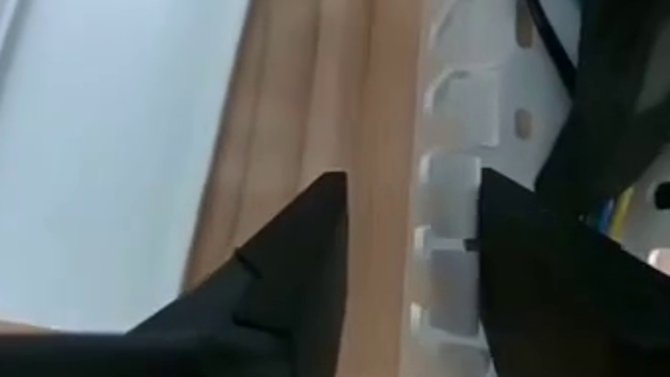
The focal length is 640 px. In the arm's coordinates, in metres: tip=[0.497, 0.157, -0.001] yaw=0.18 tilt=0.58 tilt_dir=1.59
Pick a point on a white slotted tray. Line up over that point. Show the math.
White slotted tray: at (471, 8)
Going straight down, the gripper lands at: (430, 206)
Error right in the picture ~ 0.009 m
Error up in the picture ~ 0.036 m
Picture right, in the arm's axes = (cos(yaw), sin(yaw)) = (cos(0.18), sin(0.18)) = (0.984, 0.179)
Picture up, in the arm's axes = (-sin(yaw), cos(yaw)) = (-0.179, 0.984)
Move = error right * picture right + error up * picture up = 0.009 * (0.984, 0.179) + 0.036 * (-0.179, 0.984) = (0.002, 0.037) m
Goal = tip + move = (0.497, 0.157) + (0.002, 0.037) = (0.499, 0.194) m
Length of the move = sqrt(0.002**2 + 0.037**2) = 0.037 m
Lined up before the move (within 0.02 m)? 0.037 >= 0.02, so no
